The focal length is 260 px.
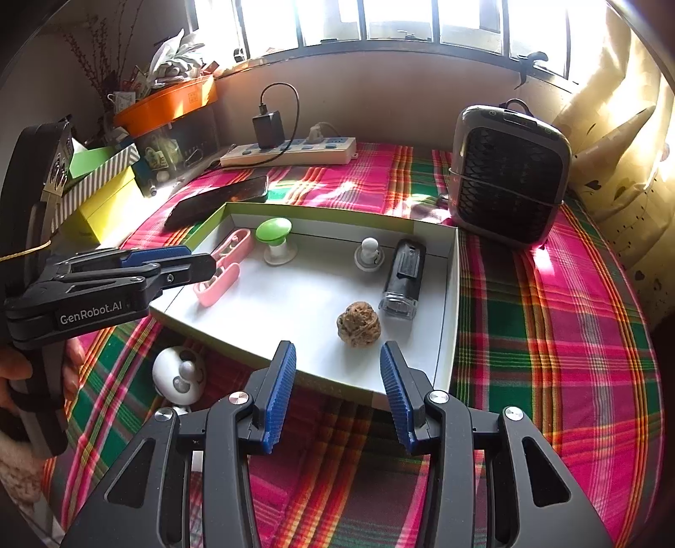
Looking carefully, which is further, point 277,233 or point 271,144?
point 271,144

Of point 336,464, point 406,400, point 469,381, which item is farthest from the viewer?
point 469,381

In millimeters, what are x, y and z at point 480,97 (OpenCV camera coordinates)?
(269, -344, 333)

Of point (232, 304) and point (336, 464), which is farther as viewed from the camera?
point (232, 304)

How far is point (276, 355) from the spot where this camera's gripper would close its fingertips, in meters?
0.036

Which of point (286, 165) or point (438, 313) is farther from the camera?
point (286, 165)

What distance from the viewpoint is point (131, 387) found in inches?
6.34

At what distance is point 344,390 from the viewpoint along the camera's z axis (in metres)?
0.132

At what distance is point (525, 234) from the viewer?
0.648ft

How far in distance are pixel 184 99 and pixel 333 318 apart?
55.5 cm

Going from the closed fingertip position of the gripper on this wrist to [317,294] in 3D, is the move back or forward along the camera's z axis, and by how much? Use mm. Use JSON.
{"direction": "forward", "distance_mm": 80}

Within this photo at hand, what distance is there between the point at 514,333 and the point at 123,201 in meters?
0.637

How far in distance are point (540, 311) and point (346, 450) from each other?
0.191 m

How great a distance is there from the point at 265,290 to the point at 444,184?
0.277 metres

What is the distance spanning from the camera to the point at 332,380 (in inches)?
4.97

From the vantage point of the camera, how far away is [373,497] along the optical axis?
108 millimetres

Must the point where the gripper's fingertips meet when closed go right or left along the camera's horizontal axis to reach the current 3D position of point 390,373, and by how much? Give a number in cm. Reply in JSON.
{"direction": "right", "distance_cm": 2.1}

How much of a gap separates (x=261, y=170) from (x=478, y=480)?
0.492 meters

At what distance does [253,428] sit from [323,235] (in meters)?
0.205

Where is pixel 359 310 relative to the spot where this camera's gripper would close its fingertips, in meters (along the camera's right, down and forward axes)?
(0.014, -0.019, 0.031)

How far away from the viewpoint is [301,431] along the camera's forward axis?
0.140 meters

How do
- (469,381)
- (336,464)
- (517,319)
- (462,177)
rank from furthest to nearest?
1. (462,177)
2. (517,319)
3. (469,381)
4. (336,464)

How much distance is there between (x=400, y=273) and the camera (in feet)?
0.601

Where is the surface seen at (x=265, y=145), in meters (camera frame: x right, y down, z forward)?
(-0.127, -0.251, 0.416)

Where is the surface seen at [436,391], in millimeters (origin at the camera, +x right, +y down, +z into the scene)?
(35, 37, 78)

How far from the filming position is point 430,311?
0.612 feet

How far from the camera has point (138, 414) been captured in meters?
0.145
